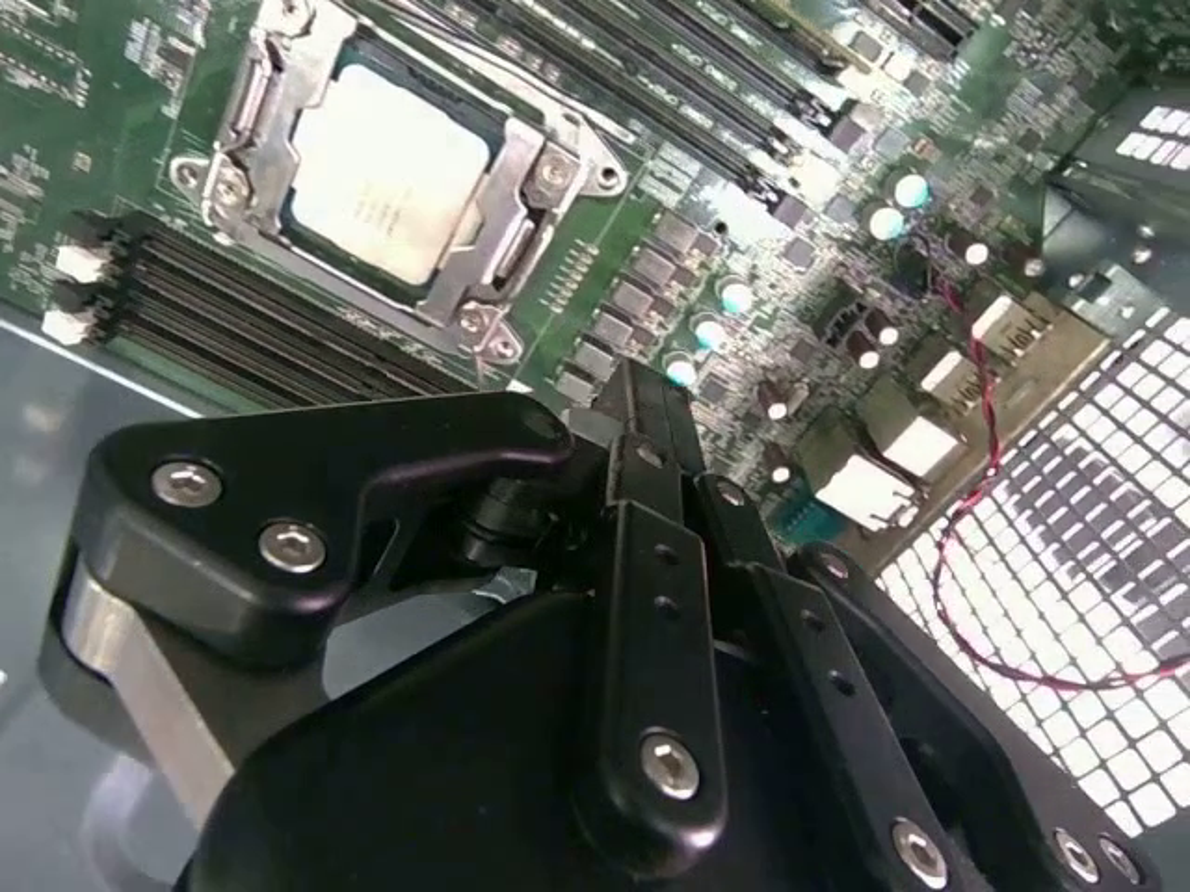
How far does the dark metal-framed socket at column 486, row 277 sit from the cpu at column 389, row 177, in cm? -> approx. 3.5 cm
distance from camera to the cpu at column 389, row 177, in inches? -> approx. 7.3 in
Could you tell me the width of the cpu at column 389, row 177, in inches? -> approx. 1.7 in
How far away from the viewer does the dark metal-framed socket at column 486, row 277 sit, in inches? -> approx. 7.8 in
